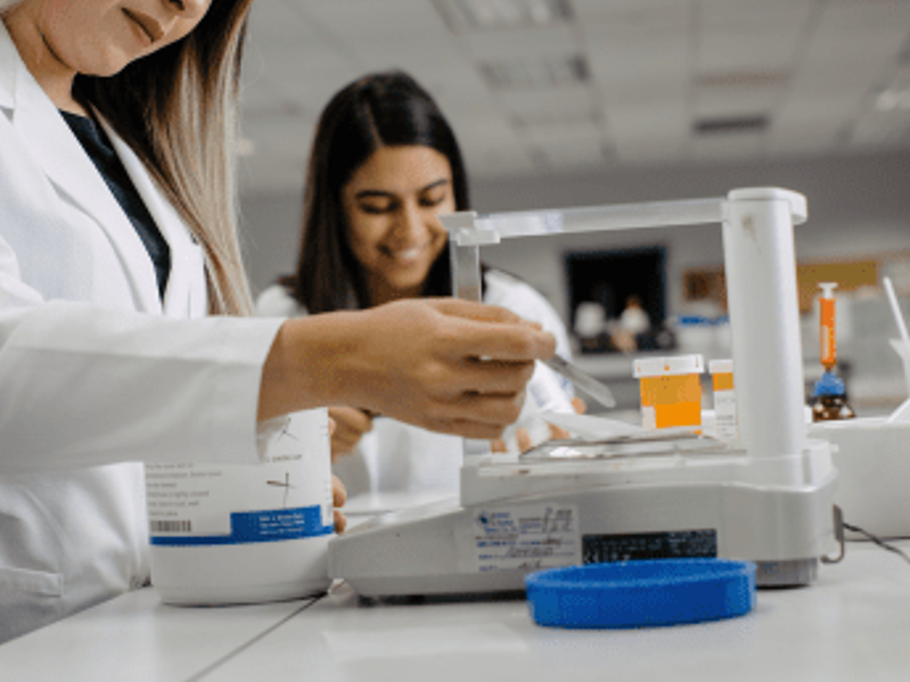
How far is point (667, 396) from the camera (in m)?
1.077
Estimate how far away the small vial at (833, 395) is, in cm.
135.3
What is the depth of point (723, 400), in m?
1.130
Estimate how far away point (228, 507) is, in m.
0.888
